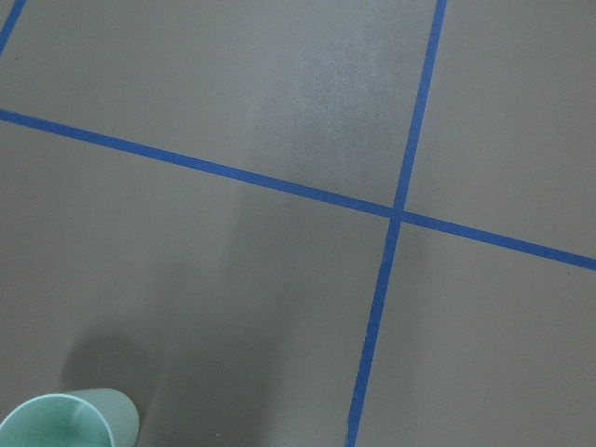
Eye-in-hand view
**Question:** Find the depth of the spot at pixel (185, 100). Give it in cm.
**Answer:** 40.3 cm

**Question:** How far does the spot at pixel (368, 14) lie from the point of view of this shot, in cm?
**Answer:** 43.0 cm

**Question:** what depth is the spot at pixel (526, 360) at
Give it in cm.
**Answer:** 36.5 cm

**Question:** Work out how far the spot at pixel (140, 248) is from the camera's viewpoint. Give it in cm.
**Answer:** 37.2 cm

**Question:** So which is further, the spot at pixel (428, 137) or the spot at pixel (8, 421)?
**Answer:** the spot at pixel (428, 137)

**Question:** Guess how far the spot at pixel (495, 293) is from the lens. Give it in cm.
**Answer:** 37.6 cm

